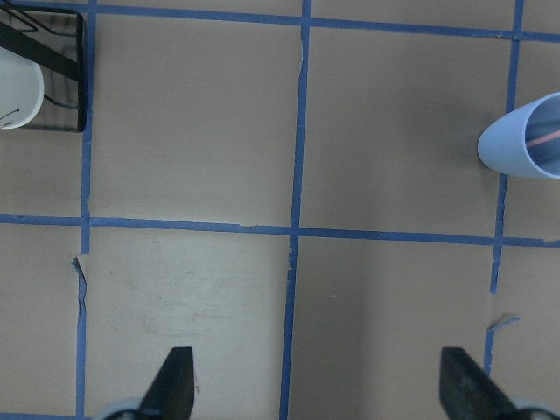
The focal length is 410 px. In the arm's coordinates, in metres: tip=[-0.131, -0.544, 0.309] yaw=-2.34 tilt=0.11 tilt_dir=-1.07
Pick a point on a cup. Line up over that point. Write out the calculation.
Cup: at (520, 144)
Spot straight below the gripper: (286, 258)
Error right in the picture ≈ 0.215 m
Error up in the picture ≈ 0.113 m
Picture right, in the arm's axes = (cos(yaw), sin(yaw)) = (cos(-2.34), sin(-2.34)) = (-0.696, -0.718)
Picture up, in the arm's axes = (-sin(yaw), cos(yaw)) = (0.718, -0.696)
Move = error right × picture right + error up × picture up = 0.215 × (-0.696, -0.718) + 0.113 × (0.718, -0.696) = (-0.069, -0.233) m
Target = tip + move = (-0.131, -0.544) + (-0.069, -0.233) = (-0.200, -0.777) m
Distance to move = √((-0.069)² + (-0.233)²) = 0.243 m
Already lined up (within 0.02 m)? 0.243 ≥ 0.02, so no
